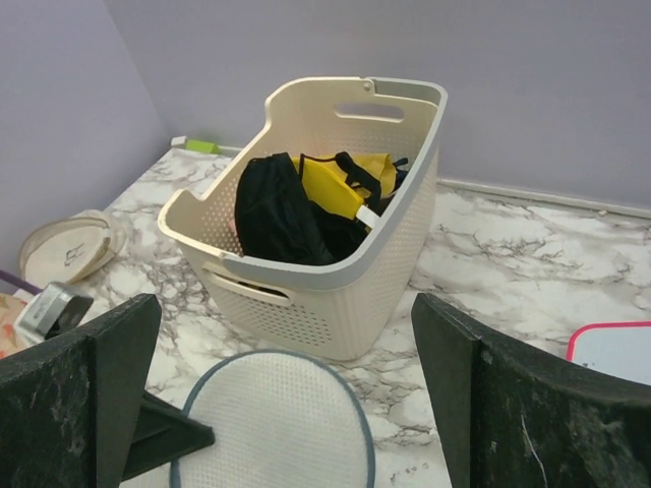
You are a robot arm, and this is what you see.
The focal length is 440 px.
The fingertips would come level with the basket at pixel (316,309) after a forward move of 6.6 inches.
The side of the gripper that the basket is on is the right.
